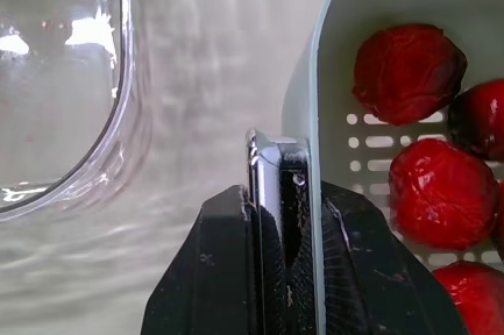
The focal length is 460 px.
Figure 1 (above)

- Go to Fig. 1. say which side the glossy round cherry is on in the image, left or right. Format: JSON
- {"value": "right"}
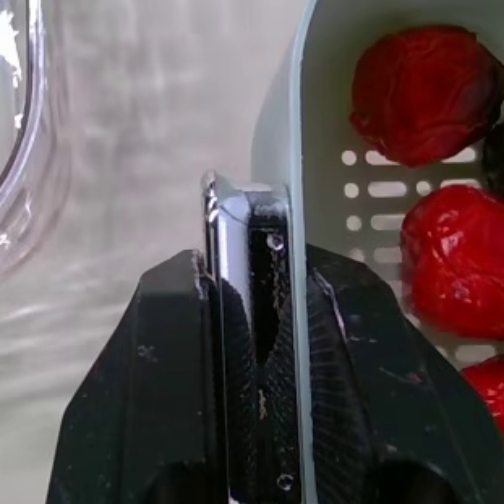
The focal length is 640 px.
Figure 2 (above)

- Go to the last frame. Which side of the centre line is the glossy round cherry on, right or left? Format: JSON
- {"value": "right"}
